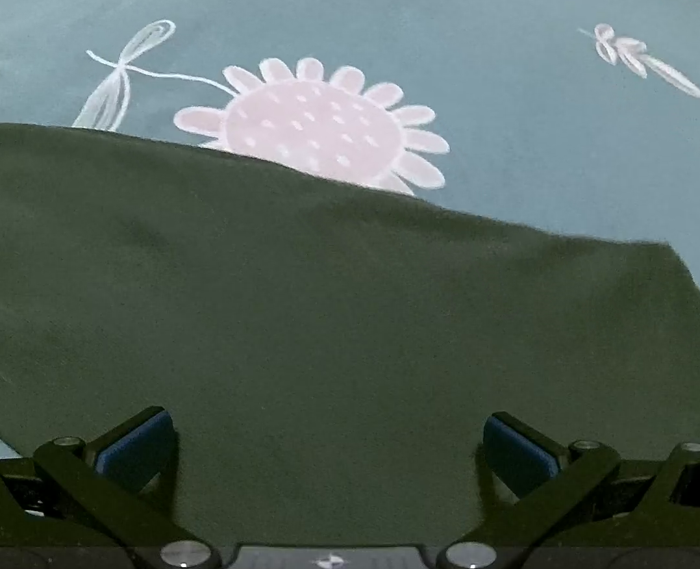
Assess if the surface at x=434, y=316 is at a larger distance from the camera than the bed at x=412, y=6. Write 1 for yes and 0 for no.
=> 0
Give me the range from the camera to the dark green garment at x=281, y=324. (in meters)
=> About 0.185 meters.
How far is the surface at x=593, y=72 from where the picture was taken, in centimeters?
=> Maybe 31.7 centimeters.
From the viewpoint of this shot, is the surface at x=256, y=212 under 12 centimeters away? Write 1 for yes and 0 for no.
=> 0
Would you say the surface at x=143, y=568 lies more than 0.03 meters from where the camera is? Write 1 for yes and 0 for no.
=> 1
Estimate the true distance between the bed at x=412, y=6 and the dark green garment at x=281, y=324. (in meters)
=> Around 0.295 meters, point to point.
